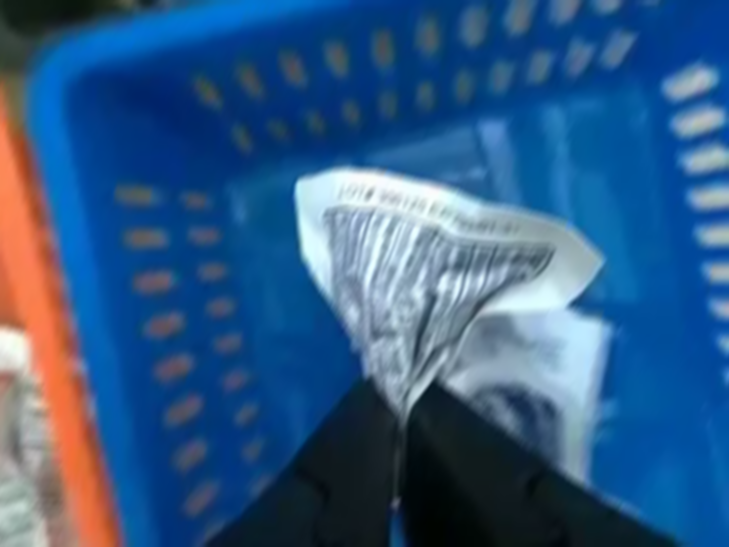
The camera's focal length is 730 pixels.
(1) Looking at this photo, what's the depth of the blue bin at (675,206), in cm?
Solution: 14.6
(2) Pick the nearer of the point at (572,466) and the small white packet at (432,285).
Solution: small white packet at (432,285)
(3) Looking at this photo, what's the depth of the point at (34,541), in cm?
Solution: 14.4
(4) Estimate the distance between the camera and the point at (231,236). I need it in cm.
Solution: 14.6
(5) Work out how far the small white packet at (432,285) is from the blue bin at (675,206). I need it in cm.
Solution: 6.6
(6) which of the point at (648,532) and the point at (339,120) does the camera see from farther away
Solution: point at (339,120)
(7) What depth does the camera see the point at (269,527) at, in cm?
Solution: 6.1
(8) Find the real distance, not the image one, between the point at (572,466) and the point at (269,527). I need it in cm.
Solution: 9.8
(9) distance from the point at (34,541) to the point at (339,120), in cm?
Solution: 10.4
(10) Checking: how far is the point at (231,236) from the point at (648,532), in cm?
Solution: 10.2
